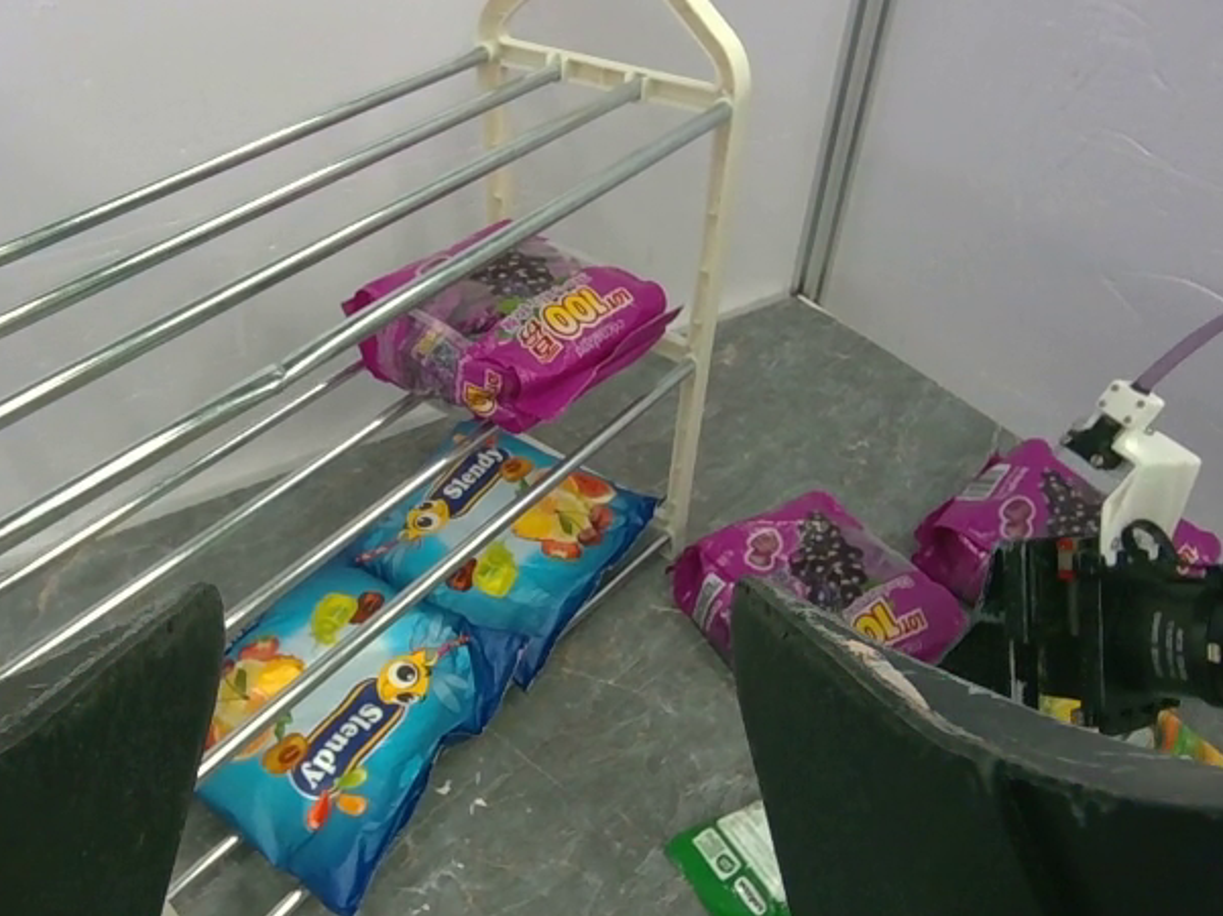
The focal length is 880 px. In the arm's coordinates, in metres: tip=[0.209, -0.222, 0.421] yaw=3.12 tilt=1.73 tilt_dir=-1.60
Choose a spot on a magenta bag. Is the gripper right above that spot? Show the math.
Magenta bag: at (538, 326)
Where the gripper would land: below the image
Gap right in the image ≈ 0.029 m
Gap up in the image ≈ 0.340 m
Image right, in the arm's axes = (cos(yaw), sin(yaw)) = (cos(3.12), sin(3.12)) = (-1.000, 0.022)
Image up, in the arm's axes = (-sin(yaw), cos(yaw)) = (-0.022, -1.000)
Move = gap right × image right + gap up × image up = 0.029 × (-1.000, 0.022) + 0.340 × (-0.022, -1.000) = (-0.036, -0.339) m
Goal = tip + move = (0.209, -0.222) + (-0.036, -0.339) = (0.173, -0.561) m
Distance to move = √((-0.036)² + (-0.339)²) = 0.341 m
Lined up (within 0.02 m)? 0.341 ≥ 0.02, so no
